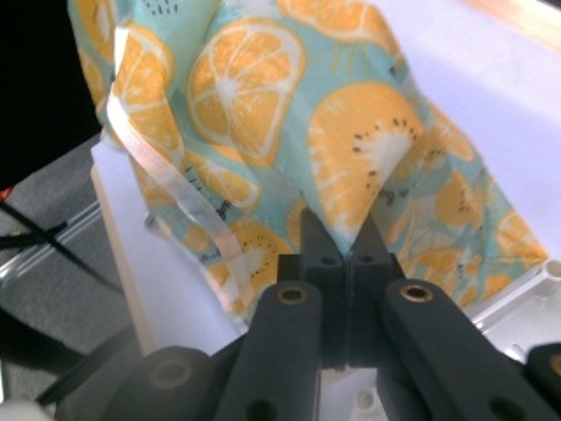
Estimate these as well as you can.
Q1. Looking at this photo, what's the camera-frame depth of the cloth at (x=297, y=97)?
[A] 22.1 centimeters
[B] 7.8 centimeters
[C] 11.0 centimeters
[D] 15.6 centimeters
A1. C

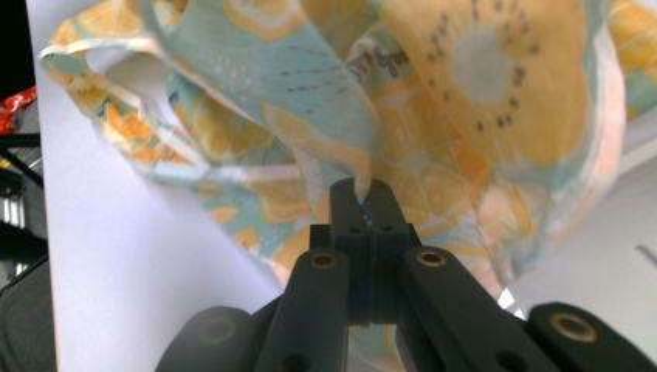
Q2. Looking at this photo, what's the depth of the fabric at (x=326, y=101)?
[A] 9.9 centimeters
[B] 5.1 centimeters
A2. A

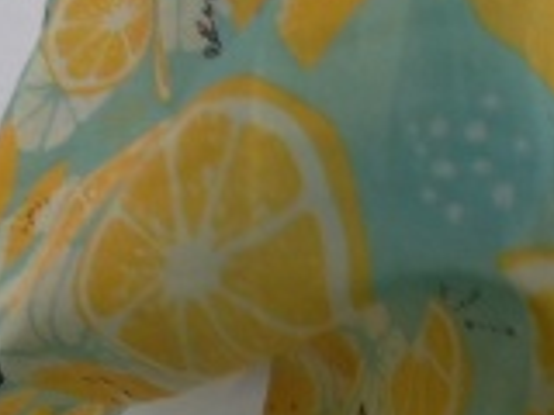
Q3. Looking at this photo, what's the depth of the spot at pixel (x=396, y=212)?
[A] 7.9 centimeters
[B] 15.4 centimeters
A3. A

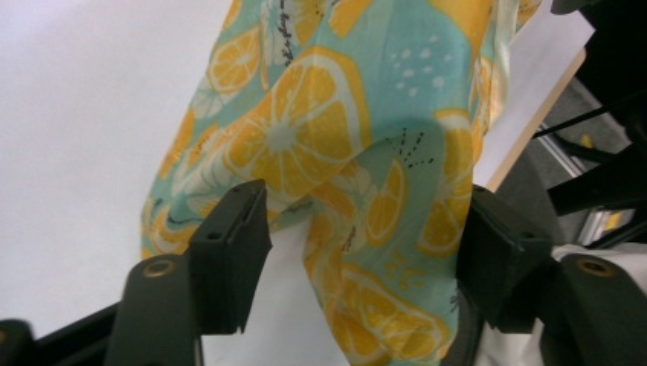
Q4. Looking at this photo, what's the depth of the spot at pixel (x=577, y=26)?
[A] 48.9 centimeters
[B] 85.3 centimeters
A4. A

